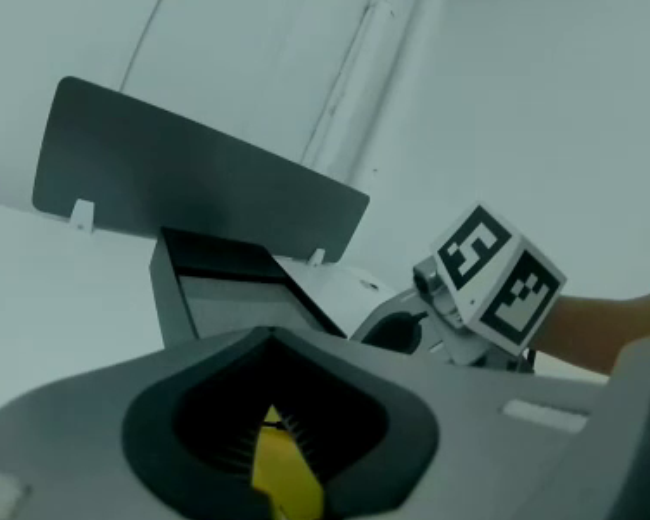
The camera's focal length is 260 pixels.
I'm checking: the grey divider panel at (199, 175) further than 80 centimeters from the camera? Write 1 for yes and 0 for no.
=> 0
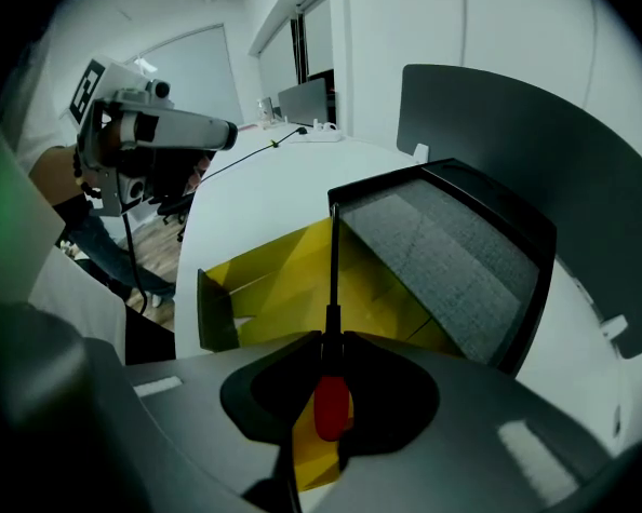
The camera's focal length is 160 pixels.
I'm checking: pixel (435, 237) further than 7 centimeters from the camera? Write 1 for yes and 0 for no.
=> 1
